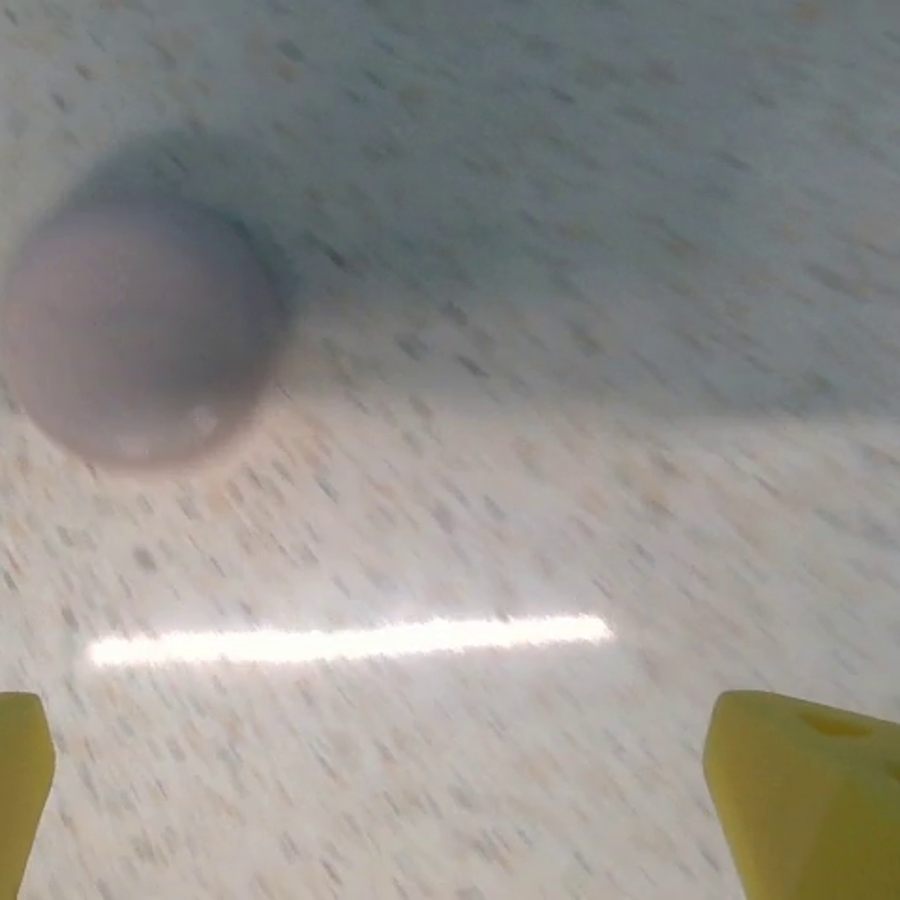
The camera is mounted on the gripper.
With respect to the fingers, the pinkish case at column 141, row 357 is located on the left.
In the wrist camera frame, the gripper points at the pinkish case at column 141, row 357 by going up.
The along-axis distance from the fingertips to the pinkish case at column 141, row 357 works out to 1.8 in.
